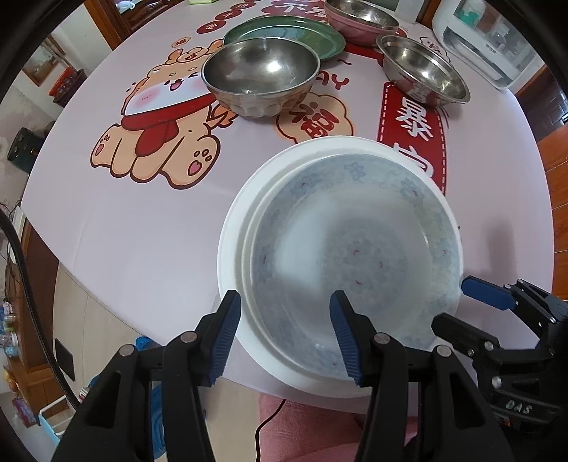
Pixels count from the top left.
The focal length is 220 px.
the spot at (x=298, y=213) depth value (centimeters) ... 17.1
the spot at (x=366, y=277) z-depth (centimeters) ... 16.9
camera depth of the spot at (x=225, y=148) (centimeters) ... 19.6
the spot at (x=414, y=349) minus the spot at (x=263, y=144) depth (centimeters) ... -12.8
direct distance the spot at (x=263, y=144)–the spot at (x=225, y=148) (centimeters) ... 3.7
